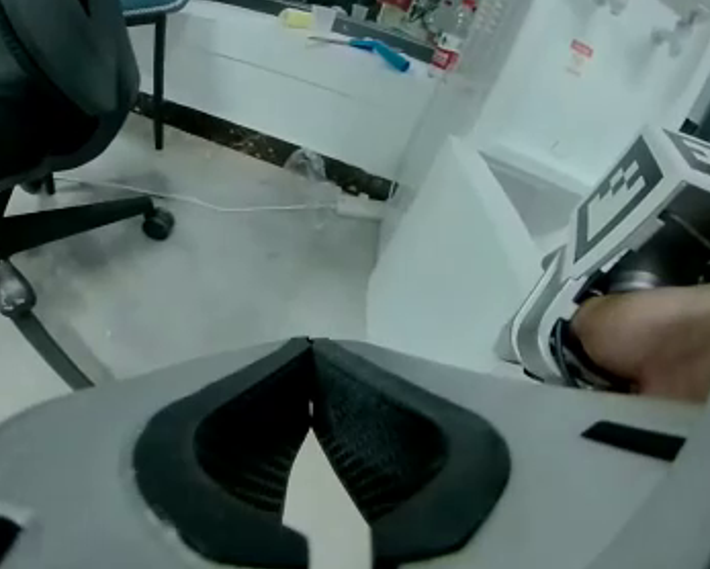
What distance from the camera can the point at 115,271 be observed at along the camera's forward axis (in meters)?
0.51

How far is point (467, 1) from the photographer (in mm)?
542

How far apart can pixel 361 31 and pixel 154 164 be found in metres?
0.77

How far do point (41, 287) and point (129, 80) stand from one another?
454mm

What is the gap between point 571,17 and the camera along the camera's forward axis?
9.87 inches

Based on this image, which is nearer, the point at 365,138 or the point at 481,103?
the point at 481,103

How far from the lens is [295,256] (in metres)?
0.69

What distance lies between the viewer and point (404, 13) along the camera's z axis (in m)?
0.90

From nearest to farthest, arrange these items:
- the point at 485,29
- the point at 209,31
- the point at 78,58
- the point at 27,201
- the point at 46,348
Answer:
the point at 78,58 → the point at 46,348 → the point at 485,29 → the point at 27,201 → the point at 209,31

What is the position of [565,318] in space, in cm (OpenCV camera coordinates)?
(8.6, 1.8, 12.2)

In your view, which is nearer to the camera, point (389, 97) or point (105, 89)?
point (105, 89)

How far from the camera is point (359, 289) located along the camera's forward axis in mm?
701

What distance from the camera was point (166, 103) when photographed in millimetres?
743

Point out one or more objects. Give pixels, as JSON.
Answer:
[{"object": "door", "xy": [449, 263]}]

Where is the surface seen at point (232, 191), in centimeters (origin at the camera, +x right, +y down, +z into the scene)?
(-32.1, -23.4, 73.8)

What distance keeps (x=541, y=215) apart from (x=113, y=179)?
1.00 m

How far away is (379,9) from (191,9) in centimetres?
75.4

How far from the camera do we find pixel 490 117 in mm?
351
